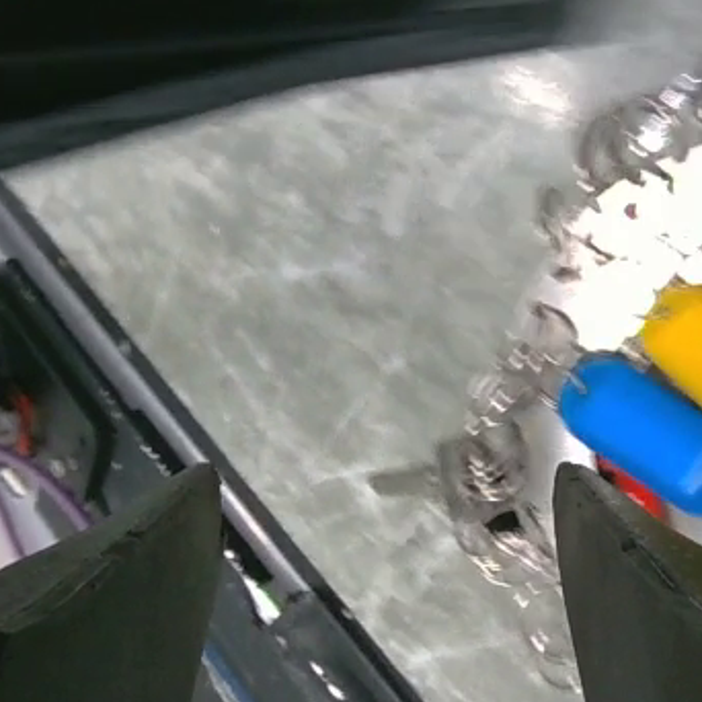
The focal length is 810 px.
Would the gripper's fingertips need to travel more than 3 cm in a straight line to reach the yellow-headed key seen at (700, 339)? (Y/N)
Y
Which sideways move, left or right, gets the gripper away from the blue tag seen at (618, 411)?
Left
